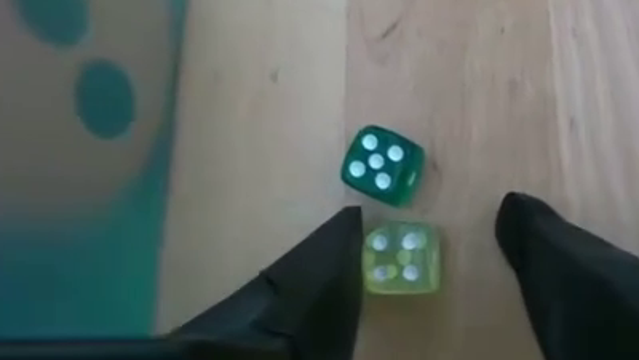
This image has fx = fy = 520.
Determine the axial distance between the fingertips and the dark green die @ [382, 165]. 0.6 cm
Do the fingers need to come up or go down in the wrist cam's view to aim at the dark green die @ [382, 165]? up
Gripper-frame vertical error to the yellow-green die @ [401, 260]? 0.6 cm down
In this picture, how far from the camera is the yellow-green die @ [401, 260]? 10.7 cm
